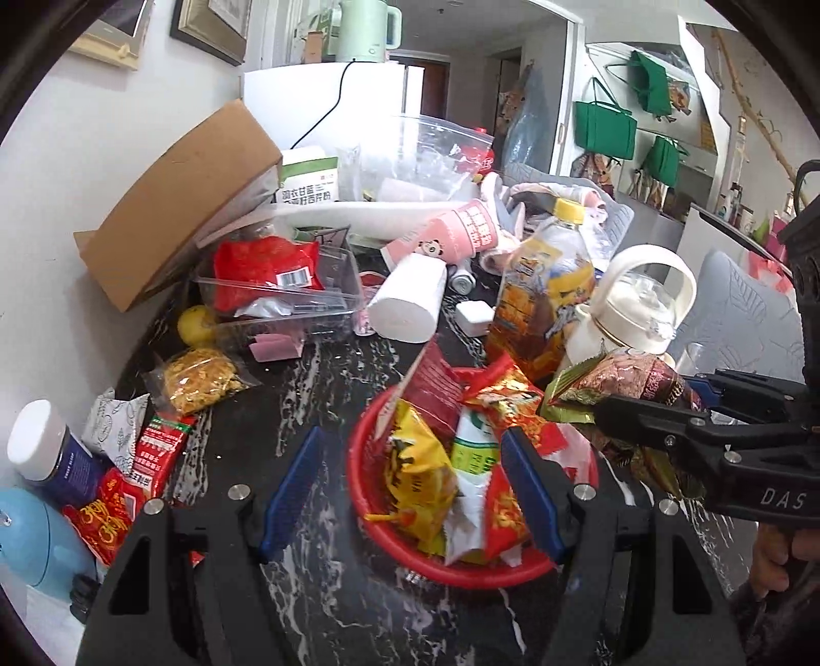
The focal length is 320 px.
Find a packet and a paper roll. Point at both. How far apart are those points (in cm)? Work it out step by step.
Packet: pixel (198, 378), depth: about 27.1 cm
Paper roll: pixel (403, 313), depth: about 35.6 cm
Difference across the image: about 22.2 cm
Depth difference = 35.6 - 27.1 = 8.5 cm
Straight-line distance = sqrt(difference across the image^2 + depth difference^2) = sqrt(22.2^2 + 8.5^2) = 23.8 cm
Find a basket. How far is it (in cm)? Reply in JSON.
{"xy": [365, 463], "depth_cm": 19.5}
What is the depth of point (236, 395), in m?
0.294
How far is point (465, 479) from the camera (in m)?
0.172
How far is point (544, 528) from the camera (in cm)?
6.8
